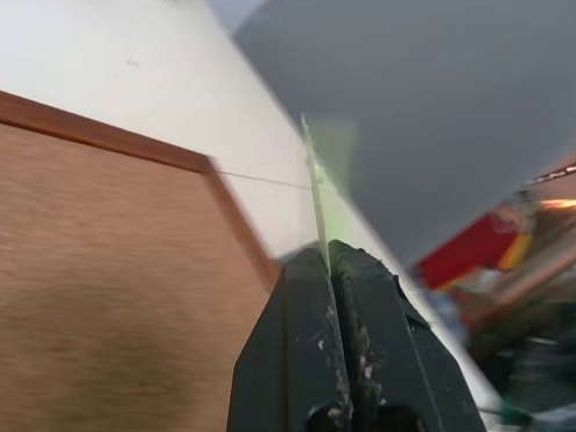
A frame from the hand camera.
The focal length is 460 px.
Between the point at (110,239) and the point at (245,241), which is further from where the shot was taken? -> the point at (245,241)
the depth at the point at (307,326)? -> 65 mm
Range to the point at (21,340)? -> 127 mm
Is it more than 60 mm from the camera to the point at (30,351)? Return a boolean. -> true
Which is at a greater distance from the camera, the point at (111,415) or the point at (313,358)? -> the point at (111,415)
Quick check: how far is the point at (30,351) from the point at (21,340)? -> 4 mm
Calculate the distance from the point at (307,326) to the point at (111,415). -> 98 mm
